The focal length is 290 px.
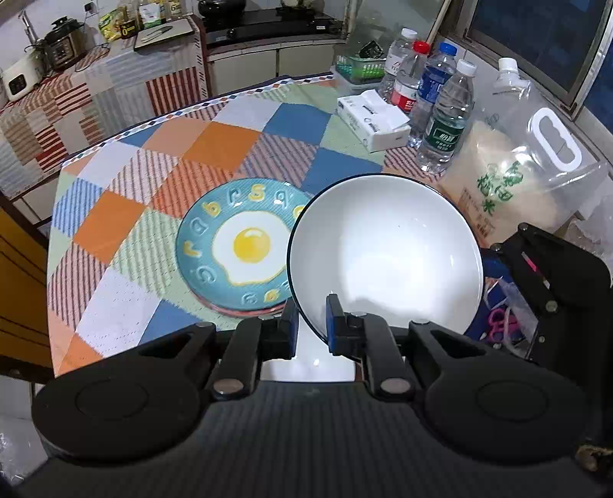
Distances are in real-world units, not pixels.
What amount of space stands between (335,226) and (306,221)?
0.94 inches

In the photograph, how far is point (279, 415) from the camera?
0.05 meters

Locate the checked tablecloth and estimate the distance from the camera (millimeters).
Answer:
[215, 149], 512 millimeters

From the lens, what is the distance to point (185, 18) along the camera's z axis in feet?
3.47

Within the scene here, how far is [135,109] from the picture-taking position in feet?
3.56

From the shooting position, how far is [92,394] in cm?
4.3

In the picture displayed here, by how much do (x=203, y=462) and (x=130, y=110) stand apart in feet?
4.85

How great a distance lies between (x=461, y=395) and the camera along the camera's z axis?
48 millimetres

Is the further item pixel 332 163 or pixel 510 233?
pixel 332 163

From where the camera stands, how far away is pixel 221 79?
3.969 ft

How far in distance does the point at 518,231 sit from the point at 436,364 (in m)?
0.15

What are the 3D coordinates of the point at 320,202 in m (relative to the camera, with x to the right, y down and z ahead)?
(0.006, -0.020, 0.167)

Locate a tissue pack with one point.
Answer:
(373, 120)

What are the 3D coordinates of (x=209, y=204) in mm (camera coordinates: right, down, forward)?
(-144, -45, 393)

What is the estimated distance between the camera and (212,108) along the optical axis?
590 mm

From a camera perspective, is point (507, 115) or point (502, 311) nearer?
point (507, 115)

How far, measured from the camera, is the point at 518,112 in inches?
11.73

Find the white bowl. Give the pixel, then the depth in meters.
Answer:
[385, 254], 0.191 meters

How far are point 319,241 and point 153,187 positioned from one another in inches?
16.45

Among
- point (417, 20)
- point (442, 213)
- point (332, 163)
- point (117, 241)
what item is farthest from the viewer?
point (417, 20)
